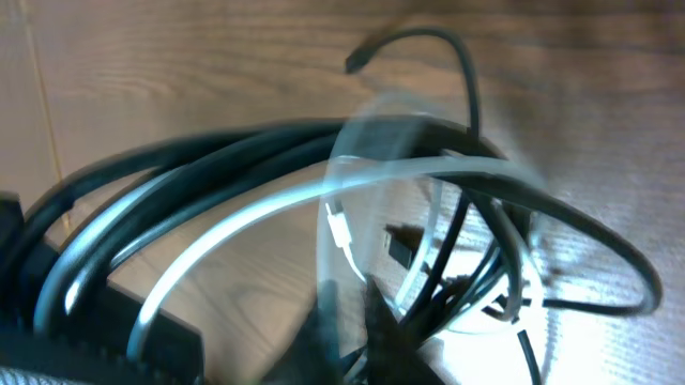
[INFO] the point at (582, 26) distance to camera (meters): 0.15
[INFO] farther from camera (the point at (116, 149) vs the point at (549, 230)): point at (116, 149)
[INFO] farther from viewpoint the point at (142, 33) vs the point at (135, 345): point at (142, 33)
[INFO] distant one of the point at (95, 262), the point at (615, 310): point at (615, 310)
